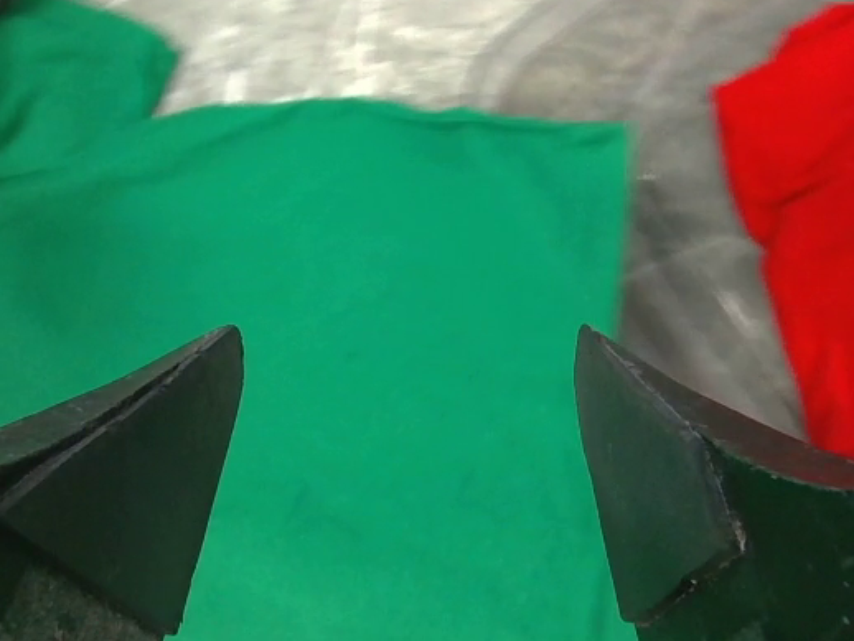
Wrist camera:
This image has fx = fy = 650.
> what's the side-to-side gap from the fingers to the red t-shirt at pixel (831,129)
right: 20.2 centimeters
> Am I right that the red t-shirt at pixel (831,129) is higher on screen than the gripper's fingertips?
yes
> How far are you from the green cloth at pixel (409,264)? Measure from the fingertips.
25.1 centimeters
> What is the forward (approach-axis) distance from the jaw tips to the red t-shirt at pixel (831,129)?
17.2 centimeters
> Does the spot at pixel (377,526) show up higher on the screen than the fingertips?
no
